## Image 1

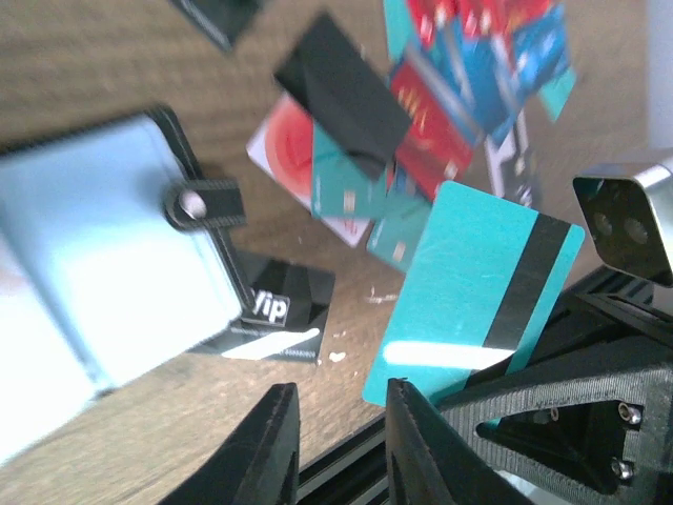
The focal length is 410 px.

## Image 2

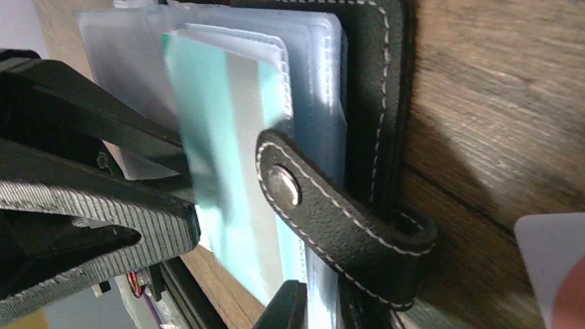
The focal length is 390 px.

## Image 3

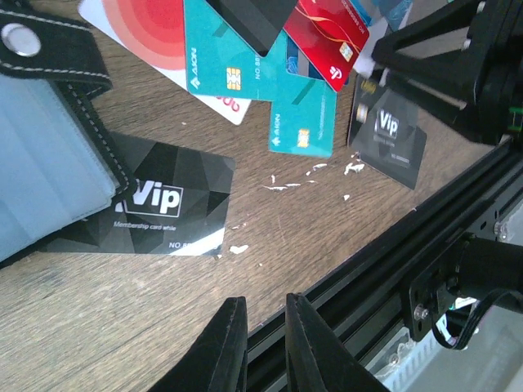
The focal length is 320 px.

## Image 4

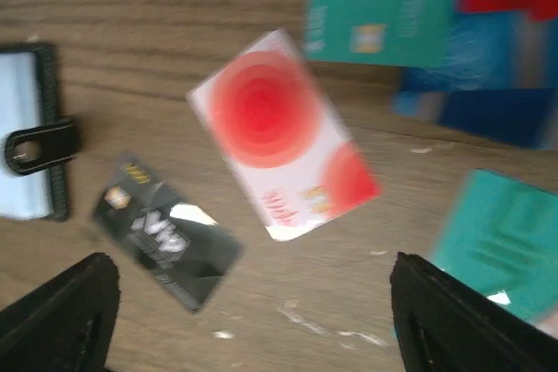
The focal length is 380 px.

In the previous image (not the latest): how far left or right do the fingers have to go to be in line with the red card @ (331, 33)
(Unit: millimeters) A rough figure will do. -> 42 mm to the right, more or less.
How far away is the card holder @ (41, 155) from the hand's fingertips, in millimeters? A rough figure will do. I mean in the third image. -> It measures 97 mm.
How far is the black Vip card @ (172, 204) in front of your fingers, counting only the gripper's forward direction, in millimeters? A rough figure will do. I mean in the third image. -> 71 mm in the pointing direction.
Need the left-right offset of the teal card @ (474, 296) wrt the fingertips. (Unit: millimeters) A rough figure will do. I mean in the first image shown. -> Maybe 47 mm to the right.
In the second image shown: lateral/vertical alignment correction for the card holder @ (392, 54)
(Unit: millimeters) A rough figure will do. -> 12 mm to the right and 60 mm up should do it.
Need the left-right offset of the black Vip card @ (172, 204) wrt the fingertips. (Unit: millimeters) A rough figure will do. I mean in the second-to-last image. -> Just about 47 mm to the left.
